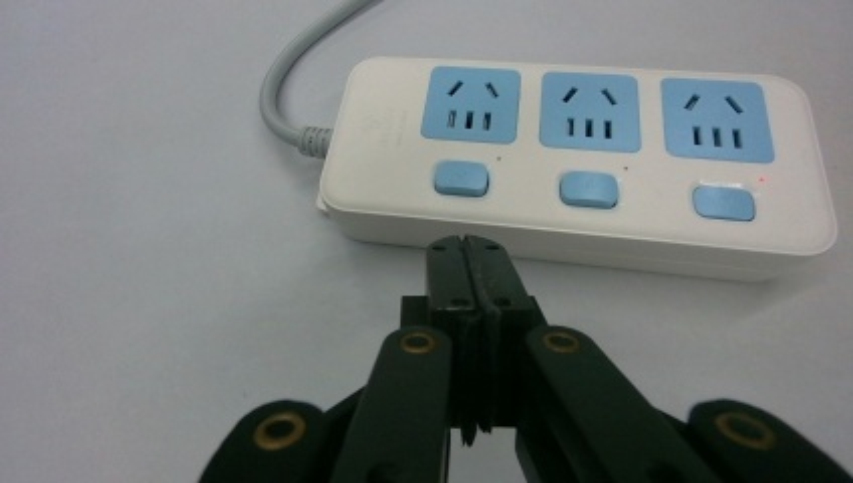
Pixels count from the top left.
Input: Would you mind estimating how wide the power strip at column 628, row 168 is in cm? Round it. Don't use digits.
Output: seven centimetres
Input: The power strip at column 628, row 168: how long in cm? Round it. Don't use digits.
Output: seventeen centimetres
